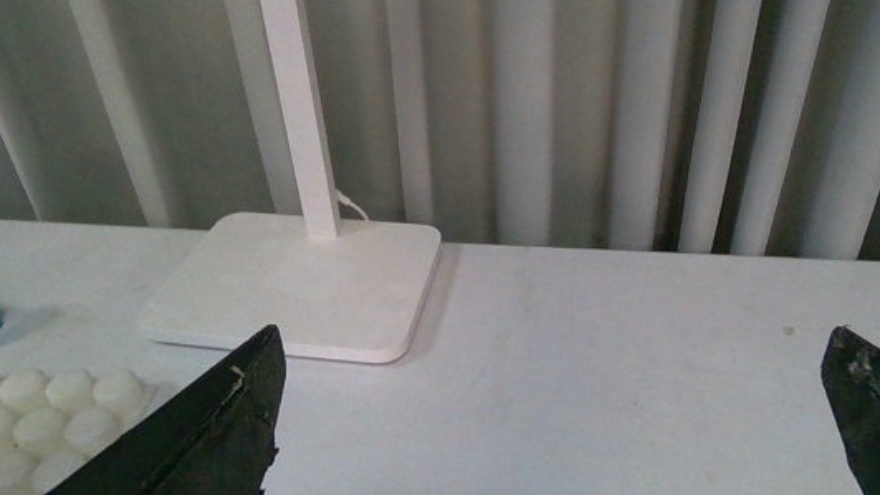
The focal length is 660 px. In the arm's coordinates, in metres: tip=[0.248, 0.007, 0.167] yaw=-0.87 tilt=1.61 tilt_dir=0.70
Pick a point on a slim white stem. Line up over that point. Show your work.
Slim white stem: at (270, 4)
Where the gripper would land: below the picture
Offset right in the picture ≈ -0.154 m
Offset up in the picture ≈ 0.372 m
Picture right, in the arm's axes = (cos(yaw), sin(yaw)) = (cos(-0.87), sin(-0.87)) = (0.645, -0.764)
Picture up, in the arm's axes = (-sin(yaw), cos(yaw)) = (0.764, 0.645)
Move = offset right × picture right + offset up × picture up = -0.154 × (0.645, -0.764) + 0.372 × (0.764, 0.645) = (0.185, 0.358) m
Goal = tip + move = (0.248, 0.007) + (0.185, 0.358) = (0.433, 0.365) m
Length of the move = √(0.185² + 0.358²) = 0.403 m
Lined up before the move (within 0.02 m)? 0.403 ≥ 0.02, so no
